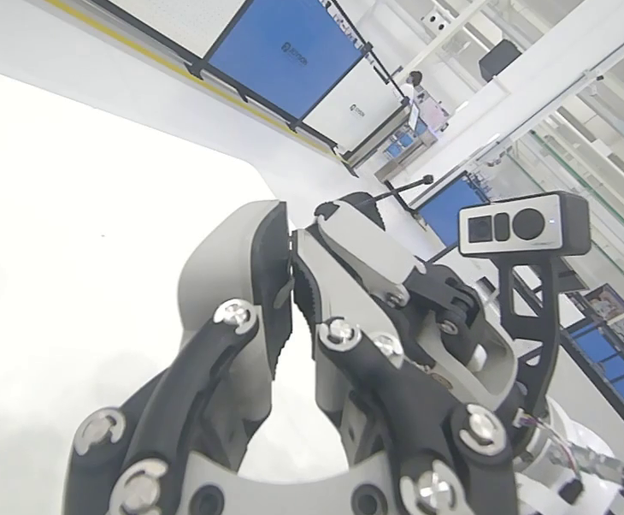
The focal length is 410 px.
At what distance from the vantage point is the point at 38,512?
0.715ft

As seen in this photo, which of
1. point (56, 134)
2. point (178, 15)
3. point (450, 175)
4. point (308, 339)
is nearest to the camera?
point (56, 134)

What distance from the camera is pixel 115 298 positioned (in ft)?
1.130

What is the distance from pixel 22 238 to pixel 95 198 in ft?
0.332

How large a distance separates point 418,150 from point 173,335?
4150 millimetres

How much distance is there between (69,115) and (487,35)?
17.860 feet

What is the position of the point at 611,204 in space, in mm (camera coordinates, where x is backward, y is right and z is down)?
(-4741, 3543, -642)

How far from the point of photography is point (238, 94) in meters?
2.803

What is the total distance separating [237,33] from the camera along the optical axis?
91.59 inches

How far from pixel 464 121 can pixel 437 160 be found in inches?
15.94

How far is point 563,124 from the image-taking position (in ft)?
15.631

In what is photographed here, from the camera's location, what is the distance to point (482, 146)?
11.242 feet

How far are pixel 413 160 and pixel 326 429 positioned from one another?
398.6cm

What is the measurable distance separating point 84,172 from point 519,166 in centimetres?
529.6

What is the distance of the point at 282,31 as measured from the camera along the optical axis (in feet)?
8.082

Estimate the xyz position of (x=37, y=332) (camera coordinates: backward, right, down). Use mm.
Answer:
(-274, -202, 55)

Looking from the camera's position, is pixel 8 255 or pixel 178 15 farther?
pixel 178 15

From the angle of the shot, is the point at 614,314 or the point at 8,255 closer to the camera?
the point at 8,255

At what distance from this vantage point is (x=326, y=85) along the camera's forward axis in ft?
10.165

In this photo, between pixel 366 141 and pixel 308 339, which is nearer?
pixel 308 339

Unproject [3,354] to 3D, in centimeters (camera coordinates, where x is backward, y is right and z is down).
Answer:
(-24.9, -20.7, 6.5)

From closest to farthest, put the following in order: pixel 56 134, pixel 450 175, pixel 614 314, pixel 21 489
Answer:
1. pixel 21 489
2. pixel 56 134
3. pixel 450 175
4. pixel 614 314

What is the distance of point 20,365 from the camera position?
0.835 ft
